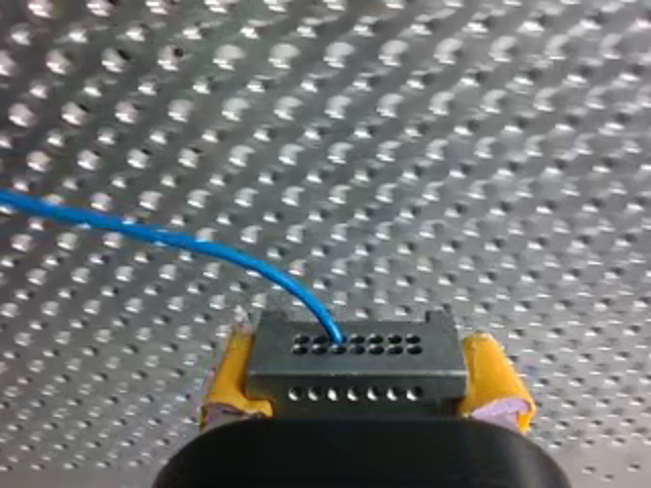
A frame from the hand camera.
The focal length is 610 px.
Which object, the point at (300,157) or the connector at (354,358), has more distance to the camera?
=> the point at (300,157)
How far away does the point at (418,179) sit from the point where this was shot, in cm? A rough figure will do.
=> 26 cm
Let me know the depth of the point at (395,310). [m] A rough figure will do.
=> 0.30 m
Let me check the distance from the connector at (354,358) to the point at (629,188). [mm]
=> 195 mm
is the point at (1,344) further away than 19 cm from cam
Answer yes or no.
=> yes
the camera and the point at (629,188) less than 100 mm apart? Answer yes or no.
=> no
